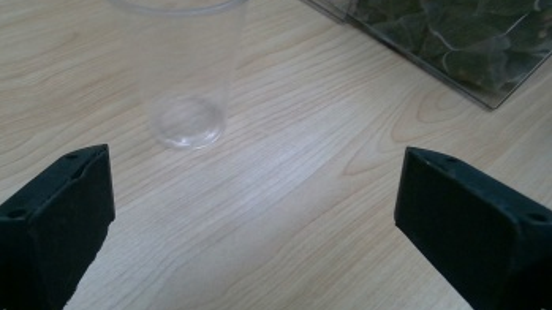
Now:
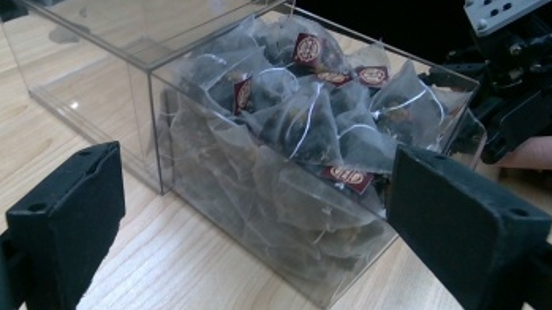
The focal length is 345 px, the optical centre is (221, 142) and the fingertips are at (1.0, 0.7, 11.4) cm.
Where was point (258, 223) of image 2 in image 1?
[447, 27]
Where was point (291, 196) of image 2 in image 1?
out of view
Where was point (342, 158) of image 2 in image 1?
out of view
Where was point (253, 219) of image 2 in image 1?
[442, 24]
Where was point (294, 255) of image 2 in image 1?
[478, 53]
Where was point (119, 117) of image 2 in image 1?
out of view
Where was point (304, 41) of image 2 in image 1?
out of view
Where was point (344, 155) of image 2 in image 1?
out of view
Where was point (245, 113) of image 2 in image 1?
out of view
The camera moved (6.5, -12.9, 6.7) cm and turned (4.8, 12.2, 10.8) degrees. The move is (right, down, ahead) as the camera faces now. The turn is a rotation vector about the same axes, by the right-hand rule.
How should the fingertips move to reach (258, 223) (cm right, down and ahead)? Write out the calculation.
Same point in image 1: (447, 27)
Lens distortion: small
Without the rotation = (447, 27) rotated by (-4.8, -12.2, -10.8) degrees = (331, 39)
Parallax in y = 39 - 223 = -184 px
Pixels from centre = 39 - 142 = -103 px
Depth = (focal length × move down - pixels from centre × move ahead) / parallax = (345 × (-12.9) - (-103) × 6.7) / (-184) = (-4450.5 - (-690.1)) / (-184) = -3760.4 / (-184) = 20.4 cm
Right of the camera = (x - centre x) × depth / focal length = (258 - 221) × 20.4 / 345 = 2.2 cm
Down from the camera = (y - centre y) × depth / focal length = (223 - 142) × 20.4 / 345 = 4.8 cm
Offset = (right, down, depth) - fingertips = (2.2, 4.8, 20.4) - (1.0, 0.7, 11.4) = (1.2, 4.1, 9.0) cm
If I closed now, would that point be between the fingertips? no
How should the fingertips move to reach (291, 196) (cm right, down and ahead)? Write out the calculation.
Same point in image 1: out of view, so can't triangulate
Depth ≈ 16.7 cm
Right of the camera = (x - centre x) × depth / focal length = (291 - 221) × 16.7 / 345 = 3.4 cm
Down from the camera = (y - centre y) × depth / focal length = (196 - 142) × 16.7 / 345 = 2.6 cm
Offset = (right, down, depth) - fingertips = (3.4, 2.6, 16.7) - (1.0, 0.7, 11.4) = (2.4, 1.9, 5.3) cm
If I closed now, would that point be between the fingertips? no
